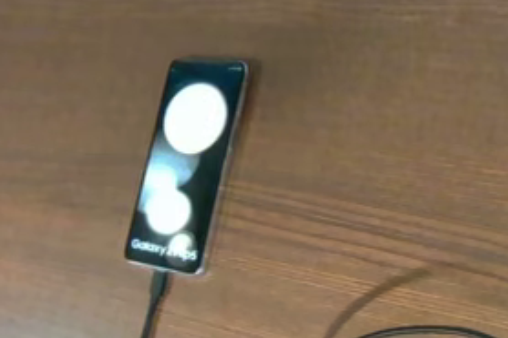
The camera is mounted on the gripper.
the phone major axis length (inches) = 6.5
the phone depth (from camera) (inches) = 18.0
